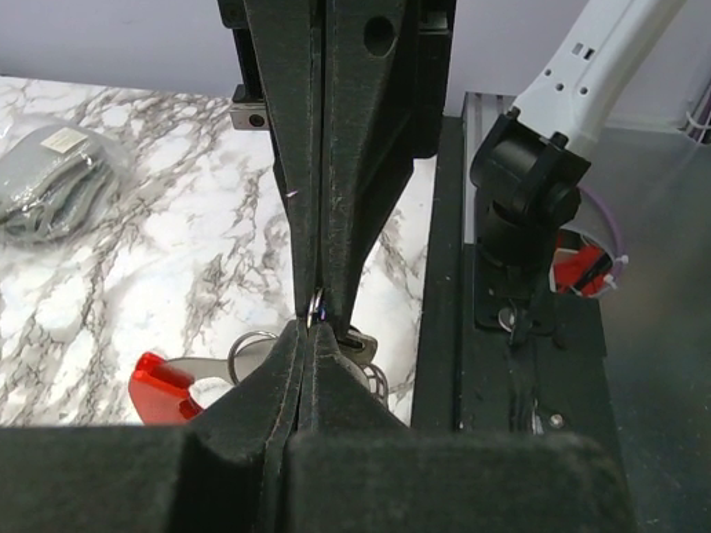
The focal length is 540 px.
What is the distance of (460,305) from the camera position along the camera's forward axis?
0.52 m

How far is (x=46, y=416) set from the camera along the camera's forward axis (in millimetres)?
419

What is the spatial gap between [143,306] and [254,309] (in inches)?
4.11

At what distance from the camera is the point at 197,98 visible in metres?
0.75

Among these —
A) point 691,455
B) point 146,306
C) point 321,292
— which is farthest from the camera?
point 146,306

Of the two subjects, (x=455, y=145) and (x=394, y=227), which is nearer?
(x=394, y=227)

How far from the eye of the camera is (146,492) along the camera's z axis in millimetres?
32

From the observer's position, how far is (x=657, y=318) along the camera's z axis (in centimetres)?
50.6

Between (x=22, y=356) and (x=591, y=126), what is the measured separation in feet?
1.67

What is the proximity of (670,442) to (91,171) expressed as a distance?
1.992 feet

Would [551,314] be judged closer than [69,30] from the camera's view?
Yes

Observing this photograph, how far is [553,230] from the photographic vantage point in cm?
48.6

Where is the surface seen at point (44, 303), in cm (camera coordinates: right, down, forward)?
(-29.4, 3.5, 49.6)

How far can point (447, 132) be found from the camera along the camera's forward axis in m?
0.71

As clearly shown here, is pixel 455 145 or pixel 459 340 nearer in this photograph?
pixel 459 340

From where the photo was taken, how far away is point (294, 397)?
92 mm

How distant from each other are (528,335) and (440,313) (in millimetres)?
80

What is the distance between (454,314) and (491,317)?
0.03 m

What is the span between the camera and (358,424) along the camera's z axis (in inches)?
3.15

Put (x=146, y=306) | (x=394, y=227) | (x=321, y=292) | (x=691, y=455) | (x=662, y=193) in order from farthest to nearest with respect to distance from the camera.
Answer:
(x=662, y=193) → (x=394, y=227) → (x=146, y=306) → (x=691, y=455) → (x=321, y=292)

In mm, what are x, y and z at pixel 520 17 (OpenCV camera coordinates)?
(206, -313, 681)

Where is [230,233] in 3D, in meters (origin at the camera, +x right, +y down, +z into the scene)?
(-0.132, -0.035, 0.568)

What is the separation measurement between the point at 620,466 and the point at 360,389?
15.35 inches
